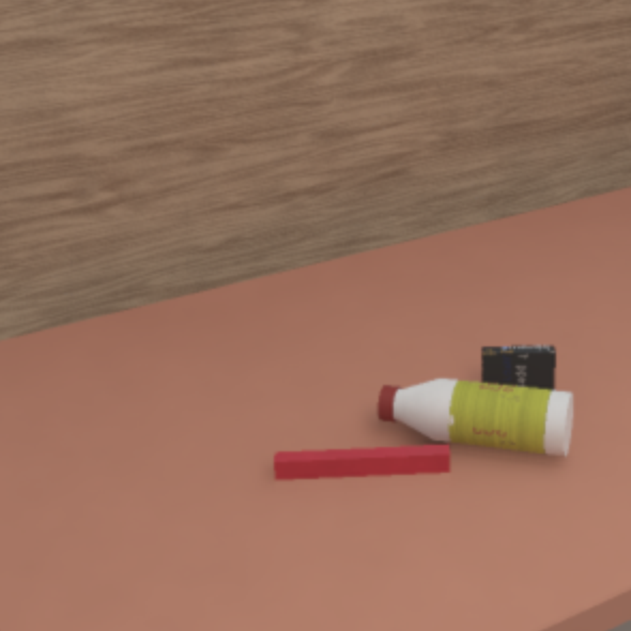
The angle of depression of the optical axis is 24 degrees.
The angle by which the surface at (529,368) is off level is 90 degrees.
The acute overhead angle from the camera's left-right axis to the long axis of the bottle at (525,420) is 20 degrees.
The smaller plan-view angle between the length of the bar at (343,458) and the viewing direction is 87 degrees.
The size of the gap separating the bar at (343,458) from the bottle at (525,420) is 1.4cm.
